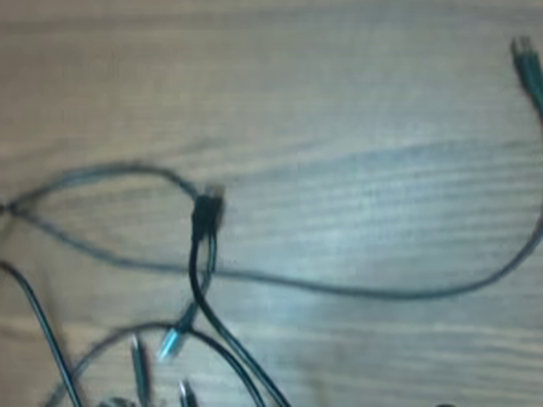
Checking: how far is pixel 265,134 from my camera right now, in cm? 40.2 cm or so.
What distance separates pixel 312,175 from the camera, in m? Roughly 0.394 m.
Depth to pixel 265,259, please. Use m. 0.389 m.
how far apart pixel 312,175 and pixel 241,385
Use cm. They're about 14.4 cm apart.
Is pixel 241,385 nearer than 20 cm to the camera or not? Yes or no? no
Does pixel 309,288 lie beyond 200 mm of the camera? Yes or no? yes
